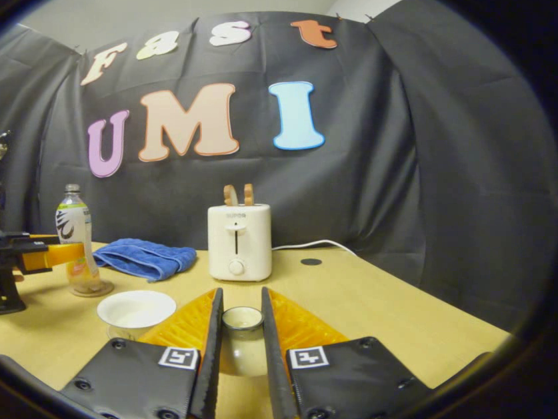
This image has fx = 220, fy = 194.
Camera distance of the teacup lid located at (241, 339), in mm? 101 millimetres from the camera.
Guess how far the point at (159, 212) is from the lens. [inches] 28.9 inches or so.
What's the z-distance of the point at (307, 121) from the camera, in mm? I'd say 721 millimetres.
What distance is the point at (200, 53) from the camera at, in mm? I'd estimate 704 millimetres.
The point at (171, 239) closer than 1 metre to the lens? yes
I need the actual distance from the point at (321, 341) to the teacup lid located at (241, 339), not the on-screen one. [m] About 0.049 metres apart.
